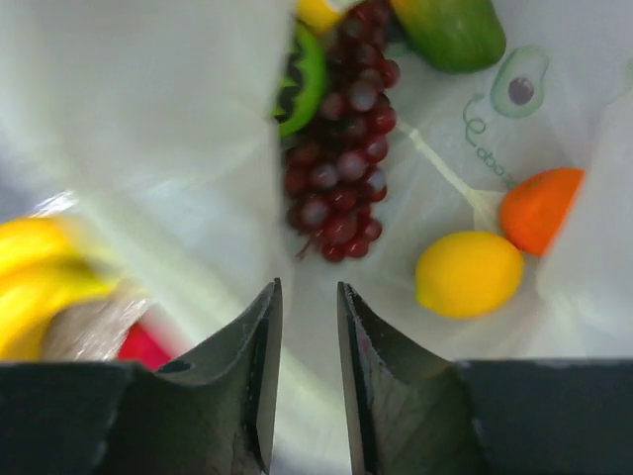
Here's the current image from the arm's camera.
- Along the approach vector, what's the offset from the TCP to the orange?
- 12.2cm.
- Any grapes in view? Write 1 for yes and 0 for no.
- 1
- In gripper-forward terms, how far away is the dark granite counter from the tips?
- Not in the image.
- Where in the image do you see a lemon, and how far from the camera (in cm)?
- (468,272), 29.2cm
